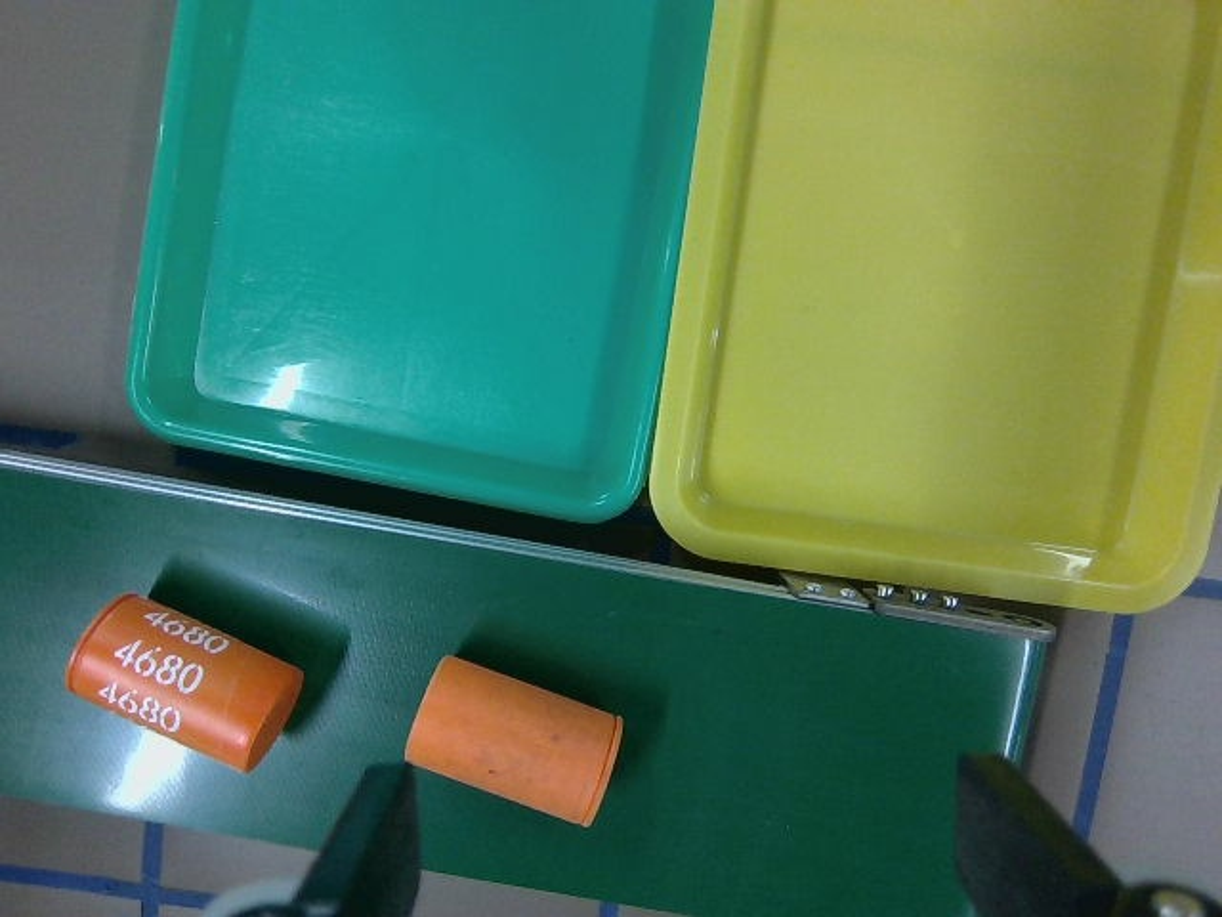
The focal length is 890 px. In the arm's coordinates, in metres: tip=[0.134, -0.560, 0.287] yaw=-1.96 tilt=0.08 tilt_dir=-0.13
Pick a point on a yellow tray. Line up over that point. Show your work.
Yellow tray: at (944, 358)
Where the gripper would land: (655, 573)
Error right in the picture ≈ 0.145 m
Error up in the picture ≈ 0.093 m
Picture right, in the arm's axes = (cos(yaw), sin(yaw)) = (cos(-1.96), sin(-1.96)) = (-0.379, -0.925)
Picture up, in the arm's axes = (-sin(yaw), cos(yaw)) = (0.925, -0.379)
Move = error right · picture right + error up · picture up = 0.145 · (-0.379, -0.925) + 0.093 · (0.925, -0.379) = (0.031, -0.169) m
Goal = tip + move = (0.134, -0.560) + (0.031, -0.169) = (0.165, -0.729) m
Distance to move = √(0.031² + (-0.169)²) = 0.172 m
Lined up to begin with (within 0.02 m)? 0.172 ≥ 0.02, so no
